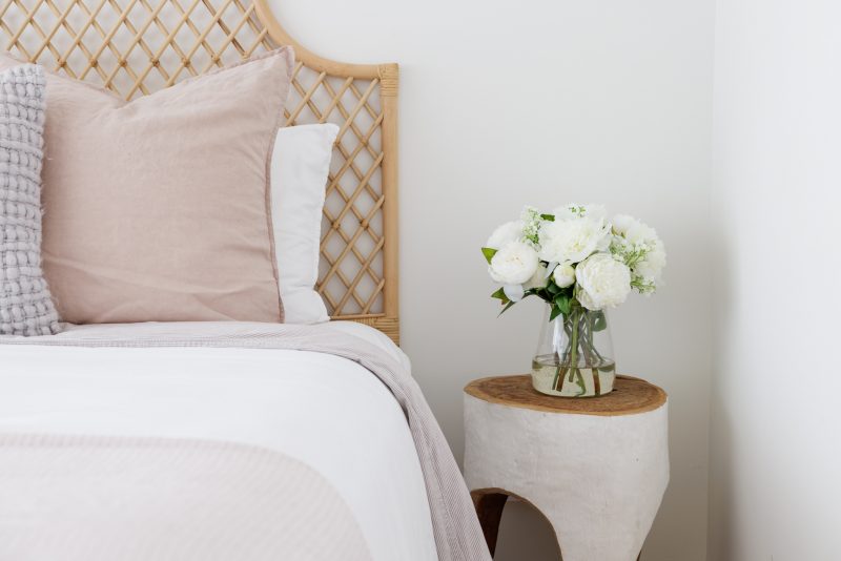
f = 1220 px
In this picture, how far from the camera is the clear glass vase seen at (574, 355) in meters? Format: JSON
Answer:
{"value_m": 2.48}
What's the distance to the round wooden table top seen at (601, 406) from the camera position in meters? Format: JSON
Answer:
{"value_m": 2.41}
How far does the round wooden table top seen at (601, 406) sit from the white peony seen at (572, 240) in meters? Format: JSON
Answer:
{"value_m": 0.33}
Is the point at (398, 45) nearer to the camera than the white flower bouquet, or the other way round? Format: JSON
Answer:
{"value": "white flower bouquet"}
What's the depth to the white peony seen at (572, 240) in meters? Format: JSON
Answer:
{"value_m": 2.41}
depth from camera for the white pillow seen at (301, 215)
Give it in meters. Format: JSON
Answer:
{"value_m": 2.63}
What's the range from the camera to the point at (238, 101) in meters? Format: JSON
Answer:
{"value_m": 2.50}
